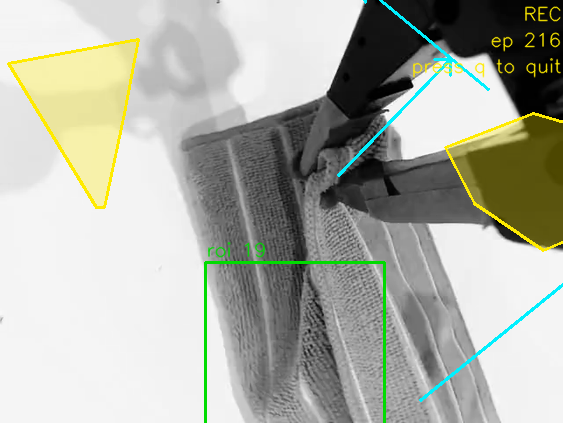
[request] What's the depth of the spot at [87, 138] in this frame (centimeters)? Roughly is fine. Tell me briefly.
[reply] Maybe 18 centimetres.
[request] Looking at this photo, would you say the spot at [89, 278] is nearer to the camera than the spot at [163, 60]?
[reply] Yes.
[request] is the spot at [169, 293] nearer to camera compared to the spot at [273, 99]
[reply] Yes.
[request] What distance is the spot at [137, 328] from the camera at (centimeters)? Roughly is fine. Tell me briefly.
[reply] The depth is 17 centimetres.
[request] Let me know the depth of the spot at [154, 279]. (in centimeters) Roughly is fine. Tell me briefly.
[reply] Looks like 17 centimetres.
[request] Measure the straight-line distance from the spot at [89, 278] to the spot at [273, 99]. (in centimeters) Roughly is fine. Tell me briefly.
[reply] Around 13 centimetres, point to point.
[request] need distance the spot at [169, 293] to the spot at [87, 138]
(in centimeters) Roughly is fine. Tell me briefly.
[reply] Estimated: 8 centimetres.
